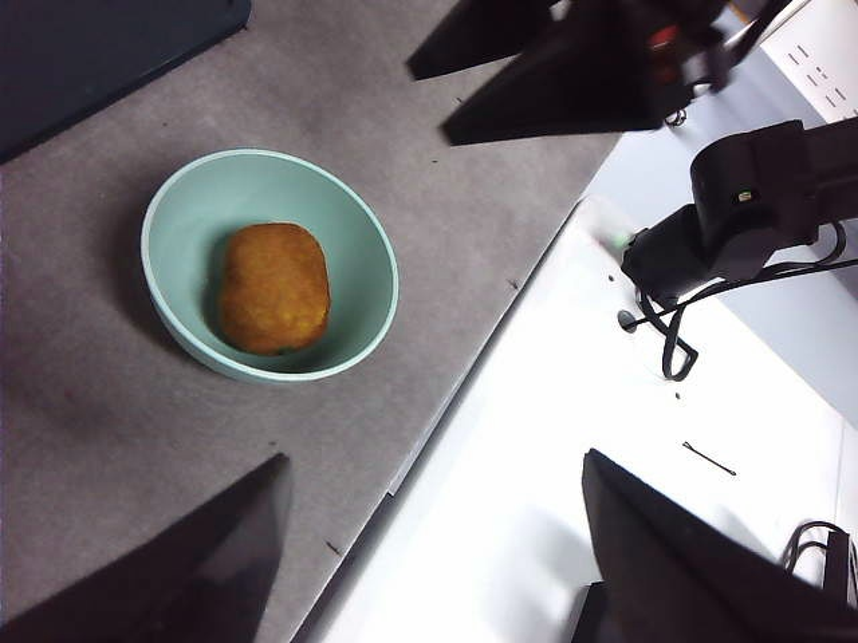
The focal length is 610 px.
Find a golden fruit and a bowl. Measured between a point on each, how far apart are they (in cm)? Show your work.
Golden fruit: at (274, 287), depth ≈ 29.1 cm
Bowl: at (353, 243), depth ≈ 32.8 cm
Offset in the image plane ≈ 4.2 cm
Depth offset = 32.8 − 29.1 = 3.7 cm
Distance = √(offset in the image plane² + depth offset²) = √(4.2² + 3.7²) = 5.6 cm
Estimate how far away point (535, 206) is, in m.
0.480
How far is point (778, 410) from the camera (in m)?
0.538
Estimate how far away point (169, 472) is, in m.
0.279
